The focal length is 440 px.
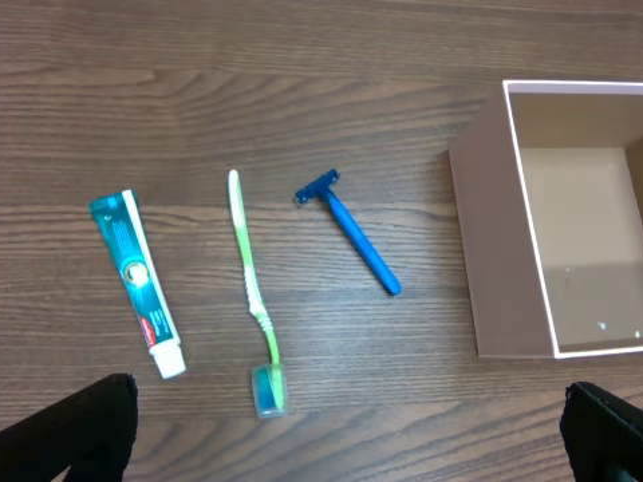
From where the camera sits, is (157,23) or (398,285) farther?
(157,23)

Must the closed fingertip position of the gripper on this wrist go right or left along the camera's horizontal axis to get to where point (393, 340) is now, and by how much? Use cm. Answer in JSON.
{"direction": "right", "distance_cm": 5.1}

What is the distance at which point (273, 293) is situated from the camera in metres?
0.340

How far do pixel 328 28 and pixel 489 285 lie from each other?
0.277m

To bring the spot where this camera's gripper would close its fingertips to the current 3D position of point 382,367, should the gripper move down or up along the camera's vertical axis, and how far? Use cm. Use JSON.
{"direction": "down", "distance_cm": 6.4}

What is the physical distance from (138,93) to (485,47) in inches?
12.84

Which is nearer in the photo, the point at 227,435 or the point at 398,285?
the point at 227,435

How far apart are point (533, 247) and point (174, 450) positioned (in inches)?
10.82

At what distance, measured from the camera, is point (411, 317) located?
34.5cm

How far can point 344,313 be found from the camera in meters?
0.341

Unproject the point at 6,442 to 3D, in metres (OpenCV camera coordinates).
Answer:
(-0.046, 0.030, 0.067)

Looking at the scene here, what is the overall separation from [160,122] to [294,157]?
0.113 m

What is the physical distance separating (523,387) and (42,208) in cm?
39.9

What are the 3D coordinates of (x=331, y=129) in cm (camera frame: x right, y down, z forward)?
(0.9, -9.8, 38.1)

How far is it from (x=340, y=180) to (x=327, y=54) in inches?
4.91

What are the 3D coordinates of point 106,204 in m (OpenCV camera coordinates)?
(-0.162, -0.028, 0.340)

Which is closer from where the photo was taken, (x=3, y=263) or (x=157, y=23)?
(x=3, y=263)

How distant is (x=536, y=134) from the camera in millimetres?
366

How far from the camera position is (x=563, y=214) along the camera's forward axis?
1.244 feet

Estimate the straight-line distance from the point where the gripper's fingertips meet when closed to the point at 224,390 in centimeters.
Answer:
24.8

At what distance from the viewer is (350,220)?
1.127 feet

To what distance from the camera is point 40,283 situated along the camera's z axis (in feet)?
1.073

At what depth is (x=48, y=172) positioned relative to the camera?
349mm

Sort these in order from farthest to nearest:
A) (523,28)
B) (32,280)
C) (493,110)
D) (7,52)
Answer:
(523,28), (7,52), (32,280), (493,110)

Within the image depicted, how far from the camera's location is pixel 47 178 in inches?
13.68

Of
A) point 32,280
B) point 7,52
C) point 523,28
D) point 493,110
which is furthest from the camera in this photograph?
point 523,28

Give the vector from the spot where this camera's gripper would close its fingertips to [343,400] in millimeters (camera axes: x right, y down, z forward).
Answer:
(11, 86, 229)
